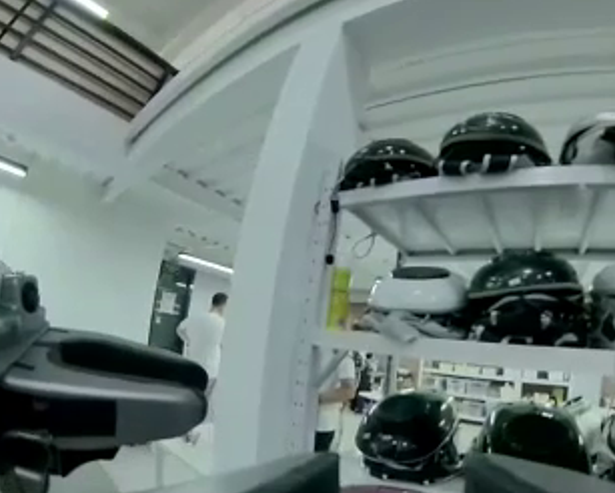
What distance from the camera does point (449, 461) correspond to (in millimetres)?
689

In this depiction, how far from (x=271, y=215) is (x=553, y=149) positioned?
1926 millimetres

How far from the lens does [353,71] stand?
3.883 feet

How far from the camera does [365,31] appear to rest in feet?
3.731

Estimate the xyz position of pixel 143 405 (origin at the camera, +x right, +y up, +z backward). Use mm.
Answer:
(-82, -70, -132)

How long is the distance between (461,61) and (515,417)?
1.678 metres

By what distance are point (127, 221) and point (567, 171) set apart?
14.626 feet

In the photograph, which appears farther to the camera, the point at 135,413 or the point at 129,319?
the point at 129,319

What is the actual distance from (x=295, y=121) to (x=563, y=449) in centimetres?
124.8

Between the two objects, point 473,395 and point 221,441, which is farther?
point 473,395

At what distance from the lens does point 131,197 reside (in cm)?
388.2

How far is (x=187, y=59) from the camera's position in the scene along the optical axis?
13.378 ft

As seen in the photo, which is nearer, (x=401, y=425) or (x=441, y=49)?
(x=401, y=425)

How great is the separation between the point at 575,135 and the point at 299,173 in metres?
0.786

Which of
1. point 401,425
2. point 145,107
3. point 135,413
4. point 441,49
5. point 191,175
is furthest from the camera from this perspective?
point 191,175

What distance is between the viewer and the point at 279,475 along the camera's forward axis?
7.4 cm

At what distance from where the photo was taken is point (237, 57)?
5.685 feet

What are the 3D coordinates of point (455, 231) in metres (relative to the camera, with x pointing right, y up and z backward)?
(0.525, 0.068, -1.007)

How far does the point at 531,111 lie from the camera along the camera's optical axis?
4.714 feet

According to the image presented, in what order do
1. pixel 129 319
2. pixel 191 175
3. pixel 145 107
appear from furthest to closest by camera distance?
pixel 129 319
pixel 191 175
pixel 145 107

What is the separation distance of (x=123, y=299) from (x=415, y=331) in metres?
4.088

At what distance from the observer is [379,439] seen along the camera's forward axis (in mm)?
735

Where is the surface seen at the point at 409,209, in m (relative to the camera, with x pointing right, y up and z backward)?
(0.308, 0.122, -0.906)
